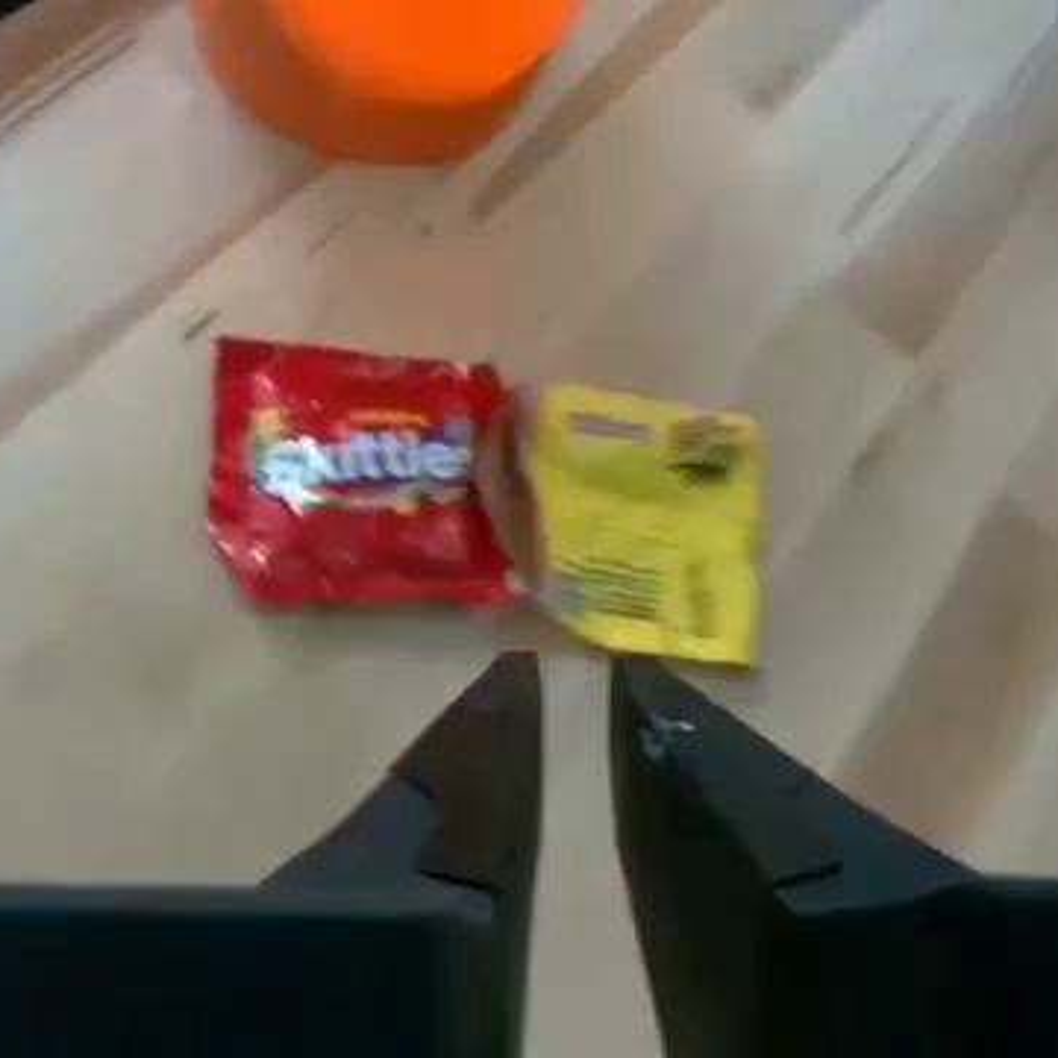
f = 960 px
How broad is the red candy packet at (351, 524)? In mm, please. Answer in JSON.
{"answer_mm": 67}
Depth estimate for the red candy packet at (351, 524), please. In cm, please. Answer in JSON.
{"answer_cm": 23.8}
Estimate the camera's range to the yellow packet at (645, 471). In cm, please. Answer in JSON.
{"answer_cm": 26.3}
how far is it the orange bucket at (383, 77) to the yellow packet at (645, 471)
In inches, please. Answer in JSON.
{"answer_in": 5.0}
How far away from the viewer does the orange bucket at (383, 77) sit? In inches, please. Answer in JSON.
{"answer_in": 9.9}
